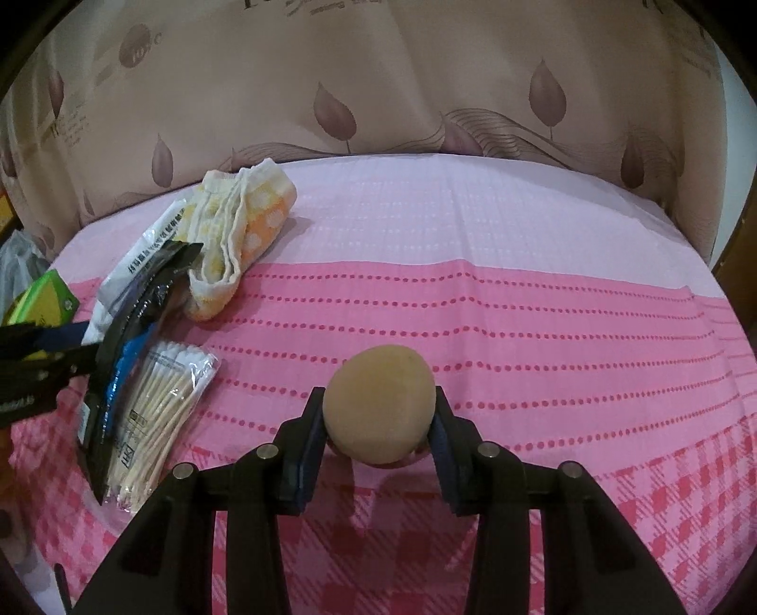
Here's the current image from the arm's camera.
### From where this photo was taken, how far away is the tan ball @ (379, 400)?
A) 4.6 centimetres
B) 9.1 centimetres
B

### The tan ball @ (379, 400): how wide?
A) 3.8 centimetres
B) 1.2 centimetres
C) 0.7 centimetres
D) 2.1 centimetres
A

